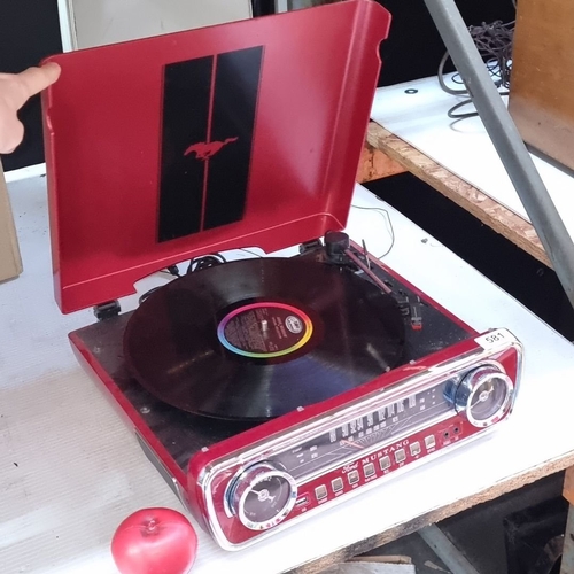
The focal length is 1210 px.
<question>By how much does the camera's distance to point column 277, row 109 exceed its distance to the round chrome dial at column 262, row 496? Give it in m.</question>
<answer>0.28 m</answer>
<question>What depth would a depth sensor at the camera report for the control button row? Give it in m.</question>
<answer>1.18 m</answer>
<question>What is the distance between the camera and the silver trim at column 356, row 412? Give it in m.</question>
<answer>1.15 m</answer>
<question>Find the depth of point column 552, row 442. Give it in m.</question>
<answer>1.25 m</answer>
